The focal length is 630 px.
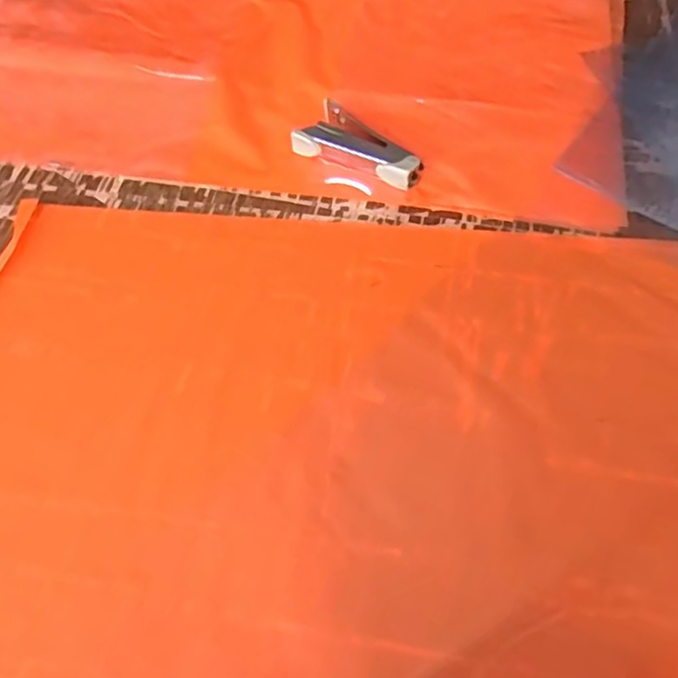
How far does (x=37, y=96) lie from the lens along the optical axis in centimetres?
48.4

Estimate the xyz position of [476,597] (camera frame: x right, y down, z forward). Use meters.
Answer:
(0.063, 0.118, 0.286)

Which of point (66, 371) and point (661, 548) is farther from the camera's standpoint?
point (66, 371)

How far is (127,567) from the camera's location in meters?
0.294

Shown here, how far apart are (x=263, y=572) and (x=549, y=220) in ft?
0.923

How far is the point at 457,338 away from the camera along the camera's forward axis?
0.360 metres

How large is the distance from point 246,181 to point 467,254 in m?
0.164

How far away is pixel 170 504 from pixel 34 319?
146mm

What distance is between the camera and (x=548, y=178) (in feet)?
1.393

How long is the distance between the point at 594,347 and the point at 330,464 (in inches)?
6.42

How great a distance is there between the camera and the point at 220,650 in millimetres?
276

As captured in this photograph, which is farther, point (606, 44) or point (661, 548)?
point (606, 44)

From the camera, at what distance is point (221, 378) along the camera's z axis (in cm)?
34.8

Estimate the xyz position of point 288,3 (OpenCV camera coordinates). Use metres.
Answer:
(-0.045, -0.293, 0.549)

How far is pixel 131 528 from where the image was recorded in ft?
0.995

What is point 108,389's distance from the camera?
34.7cm

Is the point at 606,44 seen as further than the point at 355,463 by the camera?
Yes

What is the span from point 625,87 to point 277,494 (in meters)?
0.406

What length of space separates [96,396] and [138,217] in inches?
5.39

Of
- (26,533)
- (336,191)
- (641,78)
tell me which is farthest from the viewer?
(641,78)

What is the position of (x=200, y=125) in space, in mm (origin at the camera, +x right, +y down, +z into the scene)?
(-102, -159, 465)

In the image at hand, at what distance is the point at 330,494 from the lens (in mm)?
314

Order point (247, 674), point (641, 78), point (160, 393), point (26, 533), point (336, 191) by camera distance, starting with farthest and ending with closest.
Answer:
1. point (641, 78)
2. point (336, 191)
3. point (160, 393)
4. point (26, 533)
5. point (247, 674)
